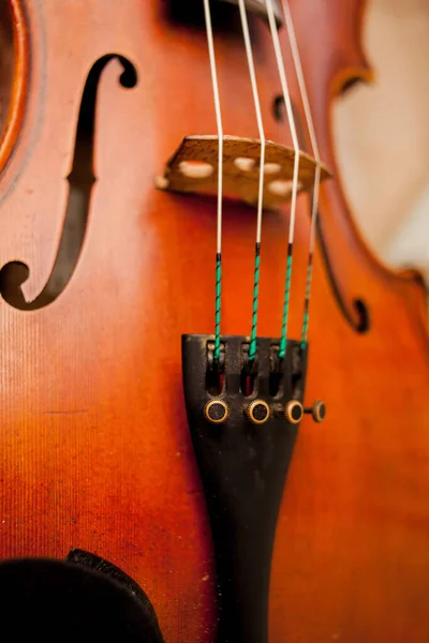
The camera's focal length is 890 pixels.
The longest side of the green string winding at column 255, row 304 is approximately 2.7cm.
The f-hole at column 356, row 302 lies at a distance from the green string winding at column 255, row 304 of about 5.6cm.
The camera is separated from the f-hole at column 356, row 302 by 25.5cm.
